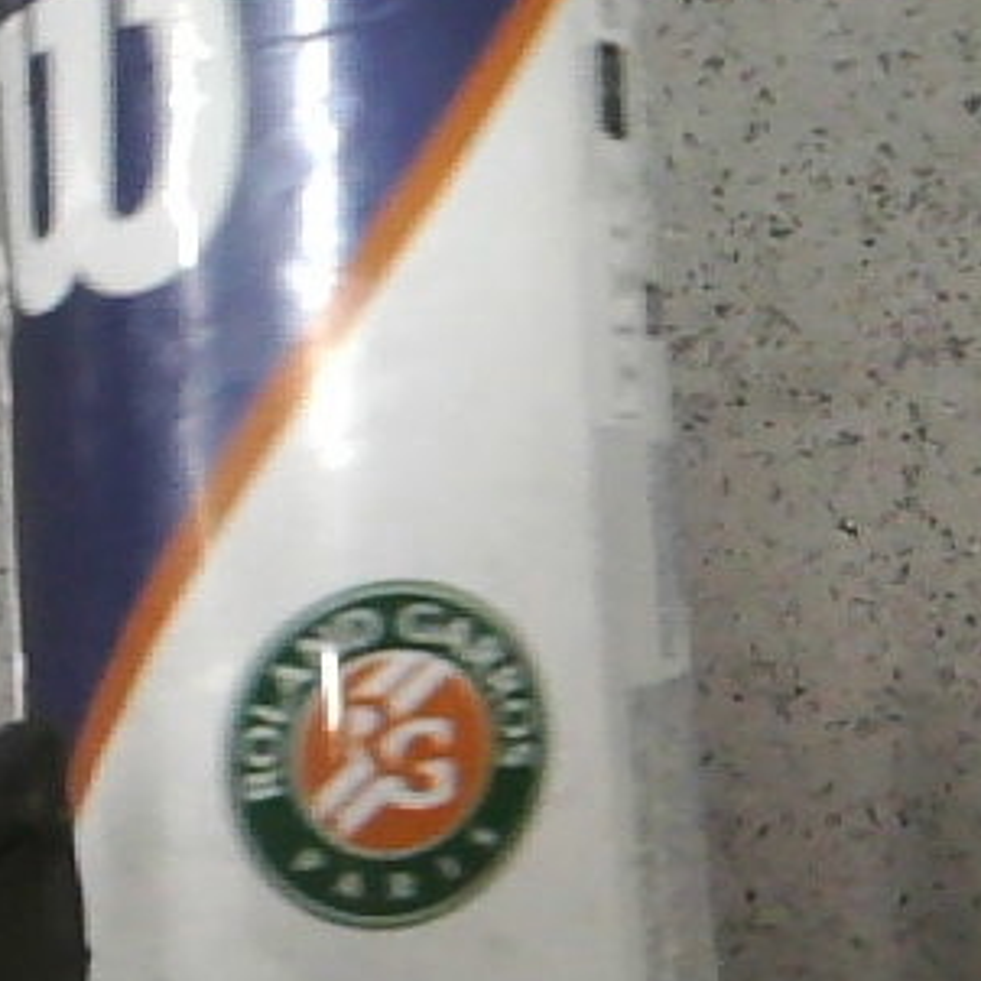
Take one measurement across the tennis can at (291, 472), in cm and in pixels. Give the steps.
True size ≈ 5.2 cm
Endpoints: (16, 482), (665, 460)
Size in pixels = √((665 − 16)² + (482 − 460)²) = 649 px
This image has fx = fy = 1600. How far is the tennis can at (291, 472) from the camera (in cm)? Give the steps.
Distance = focal length × true size ÷ size in pixels = 1600 × 5.2 ÷ 649 = 12.8 cm
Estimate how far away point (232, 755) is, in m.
0.117
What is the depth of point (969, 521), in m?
0.243
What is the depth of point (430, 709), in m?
0.120
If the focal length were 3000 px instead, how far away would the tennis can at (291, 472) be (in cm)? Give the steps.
Distance = focal length × true size ÷ size in pixels = 3000 × 5.2 ÷ 649 = 24.0 cm
